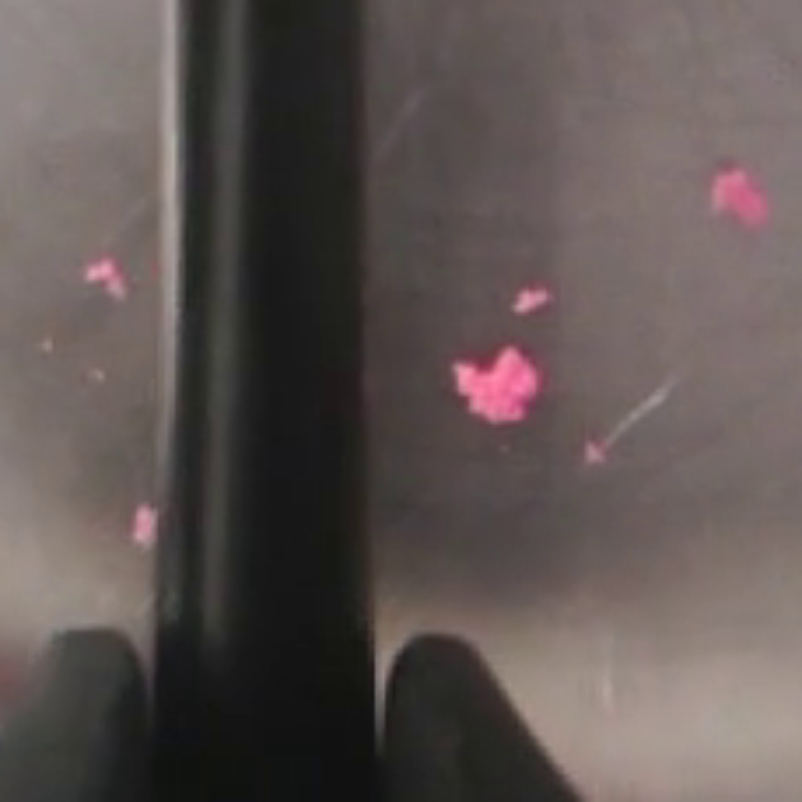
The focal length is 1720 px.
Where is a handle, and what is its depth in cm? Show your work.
Position in the image: (267, 337)
Opposite edges: (173, 418), (362, 418)
Size in the image = 362 - 173 = 189 px
Actual size ~ 1.4 cm
Depth = focal length * actual size / size in the image = 1720 * 1.4 / 189 = 12.7 cm
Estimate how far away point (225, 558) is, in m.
0.124
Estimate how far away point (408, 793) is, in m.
0.095
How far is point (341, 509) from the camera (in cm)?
12.6
